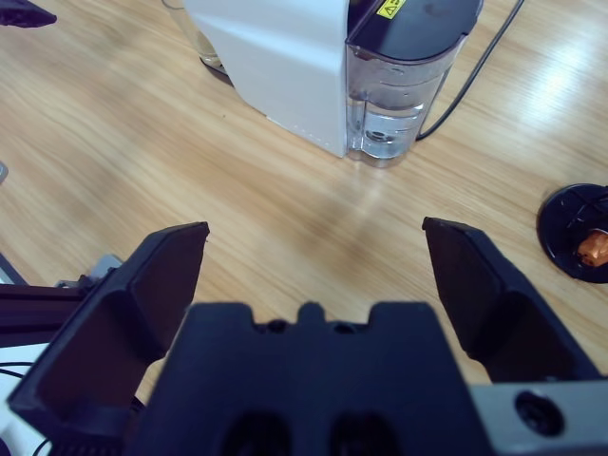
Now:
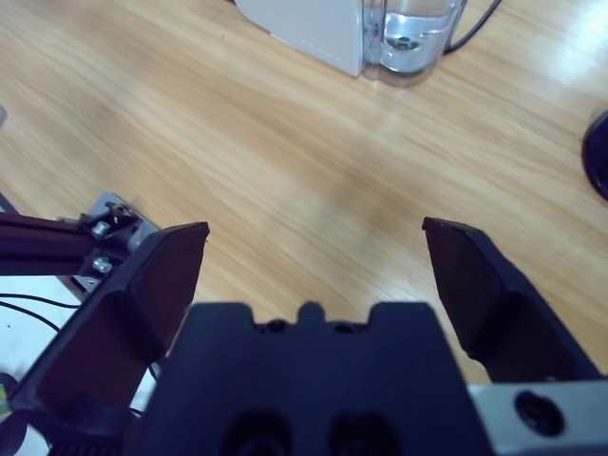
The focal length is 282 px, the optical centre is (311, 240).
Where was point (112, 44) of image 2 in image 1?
[118, 114]
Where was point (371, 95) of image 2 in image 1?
[355, 173]
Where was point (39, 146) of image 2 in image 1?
[40, 206]
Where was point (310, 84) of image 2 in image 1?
[300, 161]
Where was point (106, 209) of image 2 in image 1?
[107, 272]
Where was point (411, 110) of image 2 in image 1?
[389, 187]
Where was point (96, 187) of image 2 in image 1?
[97, 249]
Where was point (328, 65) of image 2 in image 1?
[316, 145]
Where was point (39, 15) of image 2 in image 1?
[44, 78]
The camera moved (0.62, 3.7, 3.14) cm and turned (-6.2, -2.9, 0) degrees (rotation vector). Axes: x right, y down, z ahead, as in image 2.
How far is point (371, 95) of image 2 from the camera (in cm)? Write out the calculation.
In image 1: (355, 173)
Lens distortion: small
Corrected for the turn = (355, 173) rotated by (6.2, 2.9, 0) degrees = (371, 139)
Shift in y = 139 - 95 = 44 px
Pixels from centre = 139 - 240 = -101 px
Depth = (focal length * move down - pixels from centre * move ahead) / shift = (282 * 3.7 - (-101) * 3.14) / 44 = (1043.4 - (-317.14)) / 44 = 1360.54 / 44 = 30.9 cm
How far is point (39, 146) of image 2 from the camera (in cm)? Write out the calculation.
In image 1: (40, 206)
Lens distortion: too large to triangulate
Depth ~ 39.1 cm
